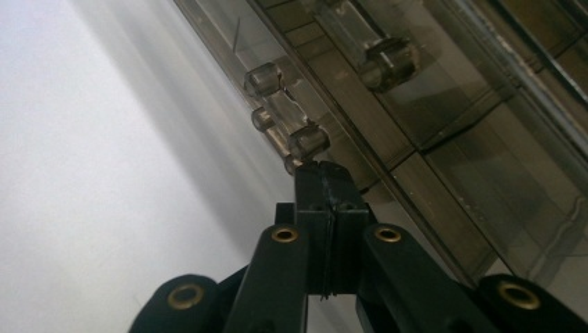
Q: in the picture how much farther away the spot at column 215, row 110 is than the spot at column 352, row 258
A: 7.6 centimeters.
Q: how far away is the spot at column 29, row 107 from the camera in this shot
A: 12.7 centimeters.
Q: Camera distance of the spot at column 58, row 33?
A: 14.1 centimeters.
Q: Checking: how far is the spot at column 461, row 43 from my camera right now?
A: 6.3 centimeters.
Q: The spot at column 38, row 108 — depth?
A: 12.7 centimeters.
